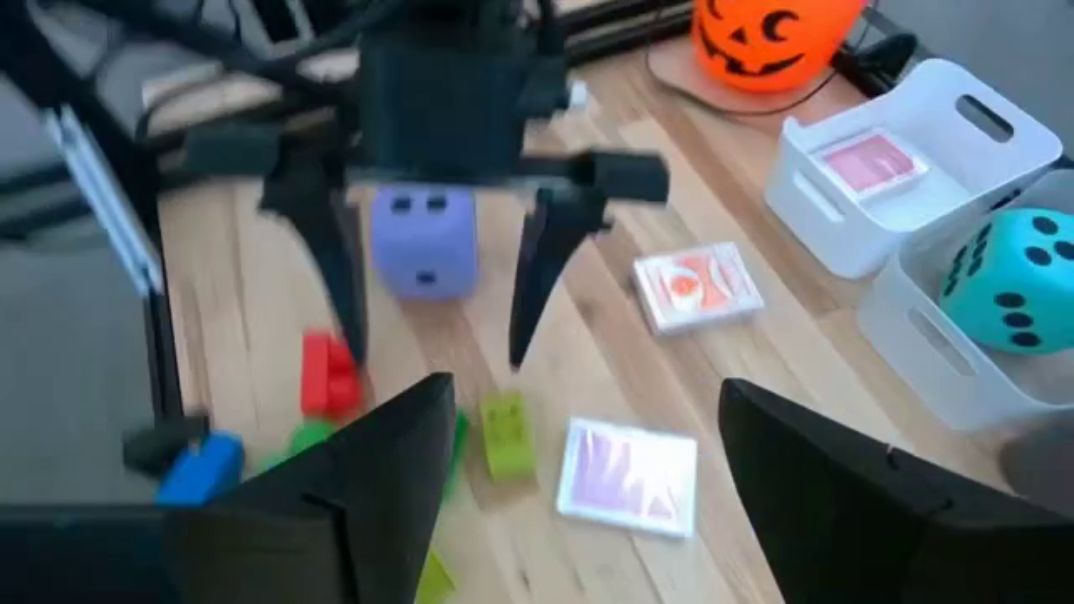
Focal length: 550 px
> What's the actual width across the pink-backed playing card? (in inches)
3.7 inches
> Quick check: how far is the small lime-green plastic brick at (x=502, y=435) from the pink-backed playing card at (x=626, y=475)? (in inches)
3.6 inches
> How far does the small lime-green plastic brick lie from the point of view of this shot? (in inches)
15.5 inches
